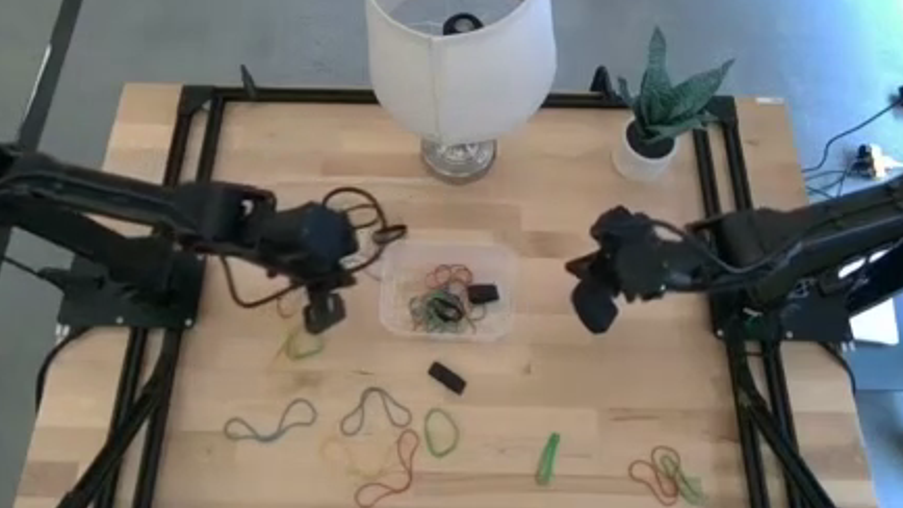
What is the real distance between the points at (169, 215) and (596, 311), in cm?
49.6
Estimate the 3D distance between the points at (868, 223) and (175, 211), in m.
0.73
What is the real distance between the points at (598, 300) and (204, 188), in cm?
47.2
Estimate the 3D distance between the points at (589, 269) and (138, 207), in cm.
53.4
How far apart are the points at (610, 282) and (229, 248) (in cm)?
45.8
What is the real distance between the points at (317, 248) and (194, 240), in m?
0.13
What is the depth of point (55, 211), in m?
0.79
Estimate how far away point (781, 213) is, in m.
0.72
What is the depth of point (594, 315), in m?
0.80
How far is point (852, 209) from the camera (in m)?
0.70
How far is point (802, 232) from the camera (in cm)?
70.9
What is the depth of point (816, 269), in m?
0.86
